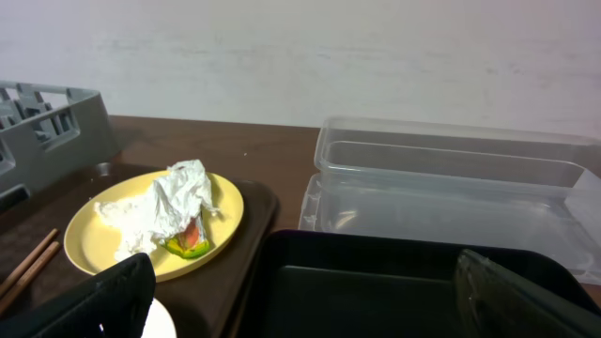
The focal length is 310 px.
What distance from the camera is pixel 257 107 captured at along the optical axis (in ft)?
2.006

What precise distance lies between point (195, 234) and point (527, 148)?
1.314 feet

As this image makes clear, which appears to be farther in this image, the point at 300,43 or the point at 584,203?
the point at 300,43

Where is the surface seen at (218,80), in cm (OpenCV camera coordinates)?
(-15.5, -17.0, 59.3)

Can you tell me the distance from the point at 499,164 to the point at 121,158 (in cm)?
55.4

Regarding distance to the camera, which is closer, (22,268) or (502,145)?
(22,268)

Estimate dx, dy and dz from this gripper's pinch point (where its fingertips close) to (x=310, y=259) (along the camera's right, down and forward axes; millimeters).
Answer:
(13, 57, 210)

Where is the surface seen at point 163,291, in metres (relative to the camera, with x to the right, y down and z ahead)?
(-0.123, 0.114, 0.279)

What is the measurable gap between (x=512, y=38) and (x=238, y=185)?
1.653 ft

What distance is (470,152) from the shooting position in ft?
1.240

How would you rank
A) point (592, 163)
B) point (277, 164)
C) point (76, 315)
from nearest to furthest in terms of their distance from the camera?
1. point (76, 315)
2. point (592, 163)
3. point (277, 164)

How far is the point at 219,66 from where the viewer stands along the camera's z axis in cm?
57.9

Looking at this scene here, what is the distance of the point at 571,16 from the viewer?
0.476 meters

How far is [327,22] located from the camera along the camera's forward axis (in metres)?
0.520

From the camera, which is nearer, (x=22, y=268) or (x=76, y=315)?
(x=76, y=315)

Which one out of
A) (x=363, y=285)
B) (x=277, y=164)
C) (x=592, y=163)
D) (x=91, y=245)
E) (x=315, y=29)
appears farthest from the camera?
(x=315, y=29)

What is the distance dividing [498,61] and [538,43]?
0.202 ft

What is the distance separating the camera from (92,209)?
351 millimetres

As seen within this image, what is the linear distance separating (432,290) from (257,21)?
48.9 cm

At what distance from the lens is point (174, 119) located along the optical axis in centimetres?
64.1

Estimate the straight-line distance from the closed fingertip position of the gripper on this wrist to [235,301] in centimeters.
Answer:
20.6

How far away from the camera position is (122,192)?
0.384 meters

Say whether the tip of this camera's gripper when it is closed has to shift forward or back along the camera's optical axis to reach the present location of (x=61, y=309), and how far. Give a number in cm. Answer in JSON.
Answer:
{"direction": "back", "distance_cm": 3.0}

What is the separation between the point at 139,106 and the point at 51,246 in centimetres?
39.6

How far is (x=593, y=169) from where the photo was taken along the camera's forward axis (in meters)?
0.338

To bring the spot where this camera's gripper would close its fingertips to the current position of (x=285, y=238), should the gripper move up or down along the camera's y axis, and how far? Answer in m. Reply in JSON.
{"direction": "down", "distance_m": 0.034}

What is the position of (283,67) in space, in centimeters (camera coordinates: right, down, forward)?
(-2.7, -18.7, 56.6)
